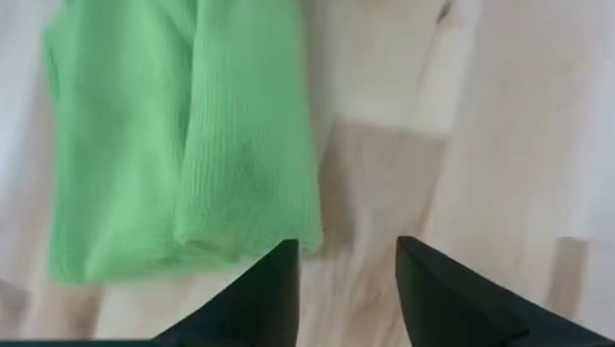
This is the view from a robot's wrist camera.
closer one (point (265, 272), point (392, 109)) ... point (265, 272)
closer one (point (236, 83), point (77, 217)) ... point (236, 83)
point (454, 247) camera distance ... 153 mm
